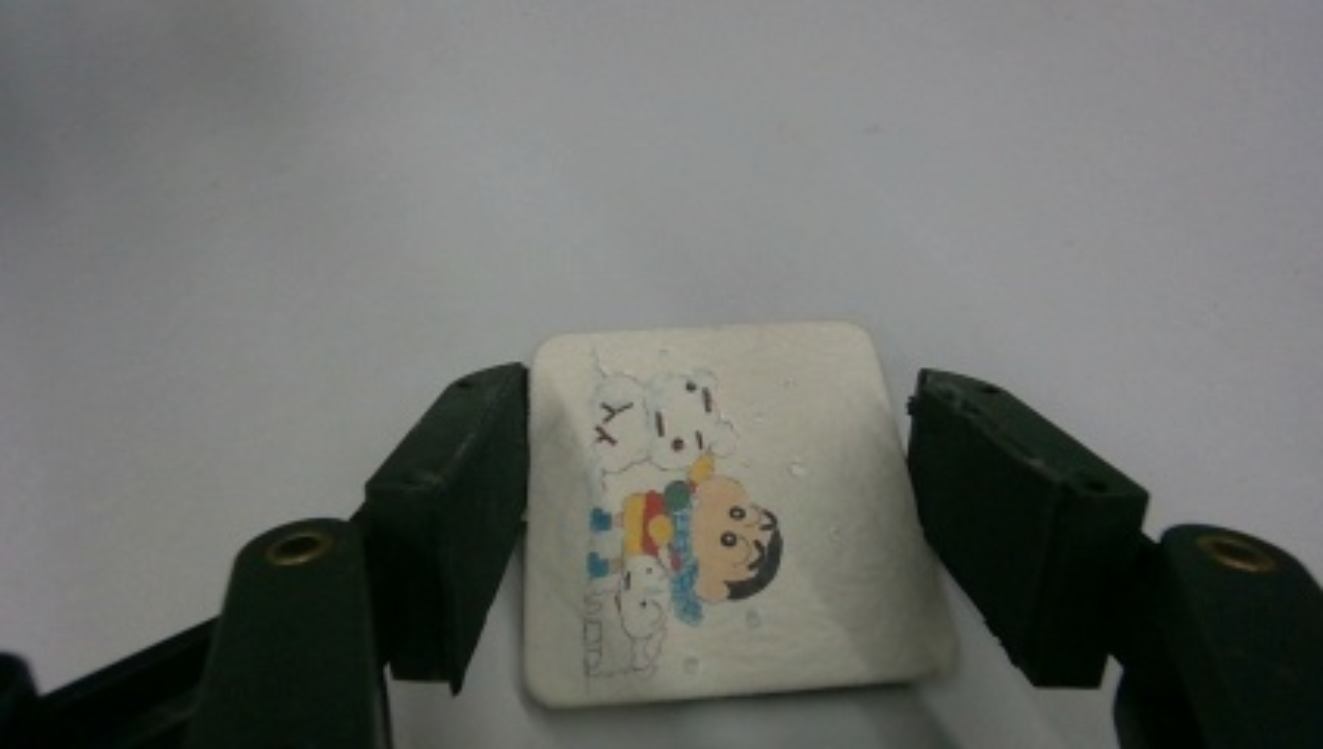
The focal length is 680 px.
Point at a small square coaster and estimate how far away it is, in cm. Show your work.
Pixel: (731, 572)
Opposite edges: (527, 524), (910, 496)
Size in the image = √((910 − 527)² + (524 − 496)²) = 384 px
Real size ≈ 5.6 cm
Distance from the camera = focal length × real size ÷ size in the image = 680 × 5.6 ÷ 384 = 9.9 cm
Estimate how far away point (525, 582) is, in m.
0.096
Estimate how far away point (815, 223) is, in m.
0.133
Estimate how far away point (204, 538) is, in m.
0.103
